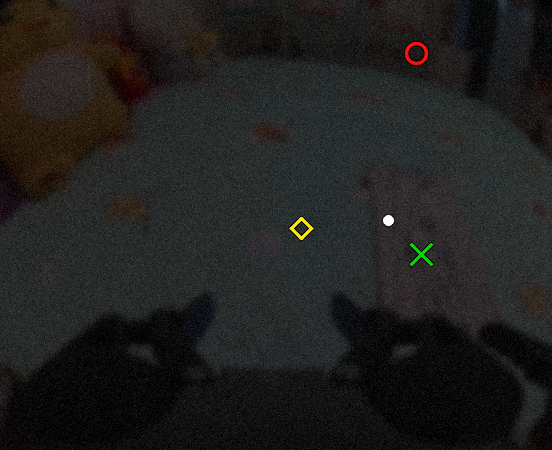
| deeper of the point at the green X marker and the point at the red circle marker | point at the red circle marker |
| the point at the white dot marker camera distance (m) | 0.373 |
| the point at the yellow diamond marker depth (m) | 0.368 |
